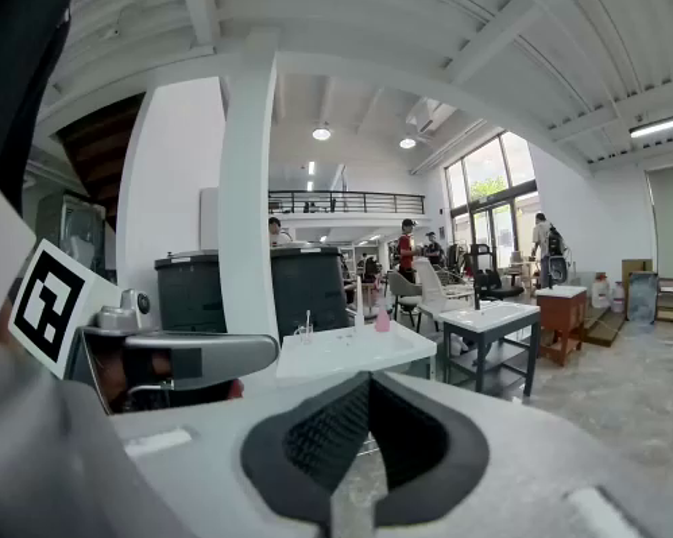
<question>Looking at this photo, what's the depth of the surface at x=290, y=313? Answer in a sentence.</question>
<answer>The distance from the camera to the surface at x=290, y=313 is 129.2 cm.</answer>
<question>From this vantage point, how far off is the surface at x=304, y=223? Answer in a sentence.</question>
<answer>In this image, the depth of the surface at x=304, y=223 is roughly 680.8 cm.</answer>
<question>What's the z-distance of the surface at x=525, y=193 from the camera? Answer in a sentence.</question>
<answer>From the lens, the surface at x=525, y=193 is about 373.7 cm away.</answer>
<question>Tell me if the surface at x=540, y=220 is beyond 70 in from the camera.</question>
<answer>yes</answer>
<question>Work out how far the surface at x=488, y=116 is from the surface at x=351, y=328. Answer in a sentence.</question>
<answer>As the crow flies, the surface at x=488, y=116 to the surface at x=351, y=328 is 244.5 cm.</answer>
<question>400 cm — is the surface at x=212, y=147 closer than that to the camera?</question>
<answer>yes</answer>
